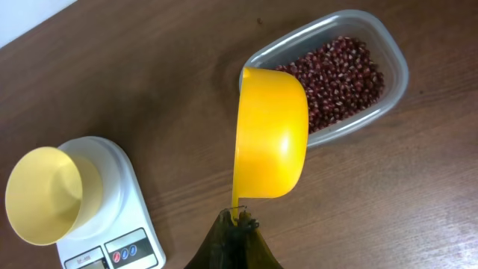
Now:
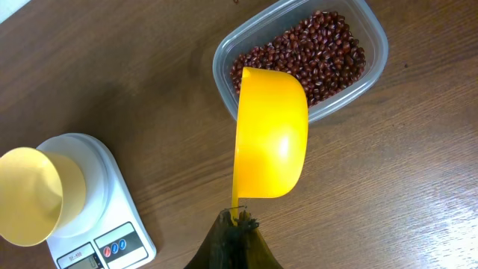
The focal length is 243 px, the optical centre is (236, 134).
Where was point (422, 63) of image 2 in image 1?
[436, 91]
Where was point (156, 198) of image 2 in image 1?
[169, 205]
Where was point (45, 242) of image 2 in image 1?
[55, 243]
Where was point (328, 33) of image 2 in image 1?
[350, 57]
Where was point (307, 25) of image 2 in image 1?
[329, 48]
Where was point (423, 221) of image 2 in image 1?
[436, 244]
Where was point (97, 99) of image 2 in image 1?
[118, 105]
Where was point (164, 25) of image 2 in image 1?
[190, 39]
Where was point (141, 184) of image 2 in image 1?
[155, 191]
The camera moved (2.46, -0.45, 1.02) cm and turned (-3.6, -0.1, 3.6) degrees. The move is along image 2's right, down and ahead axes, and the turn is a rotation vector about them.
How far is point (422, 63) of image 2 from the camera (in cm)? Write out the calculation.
Same point in image 1: (436, 91)
Lens distortion: small
Without the rotation = (436, 91) rotated by (3.6, 0.1, -3.6) degrees = (436, 62)
Parallax in x = 436 - 422 = 14 px
Pixels from centre = 436 - 236 = 200 px
Depth = (focal length · move right - pixels from centre · move ahead) / parallax = (243 · 2.46 - 200 · 1.02) / 14 = (597.78 - 204) / 14 = 393.78 / 14 = 28.1 cm
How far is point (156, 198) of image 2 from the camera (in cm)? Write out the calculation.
Same point in image 1: (169, 205)
Lens distortion: small
Without the rotation = (169, 205) rotated by (3.6, 0.1, -3.6) degrees = (175, 193)
Parallax in x = 175 - 156 = 19 px
Pixels from centre = 175 - 236 = -61 px
Depth = (focal length · move right - pixels from centre · move ahead) / parallax = (243 · 2.46 - (-61) · 1.02) / 19 = (597.78 - (-62.22)) / 19 = 660 / 19 = 34.7 cm
